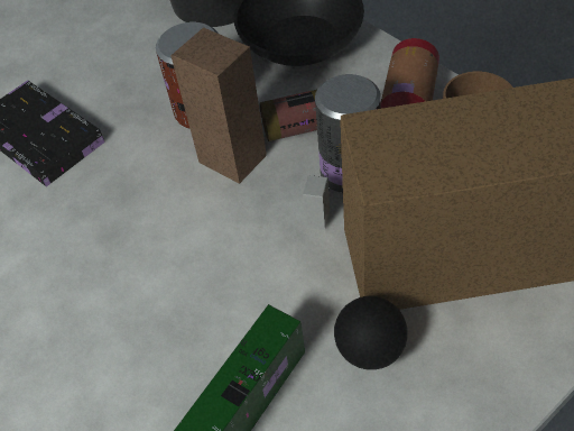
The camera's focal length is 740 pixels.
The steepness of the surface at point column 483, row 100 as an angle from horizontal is 0°.
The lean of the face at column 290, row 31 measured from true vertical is 90°.
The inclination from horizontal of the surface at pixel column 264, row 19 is 44°.
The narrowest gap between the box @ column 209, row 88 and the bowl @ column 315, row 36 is 0.106 m.
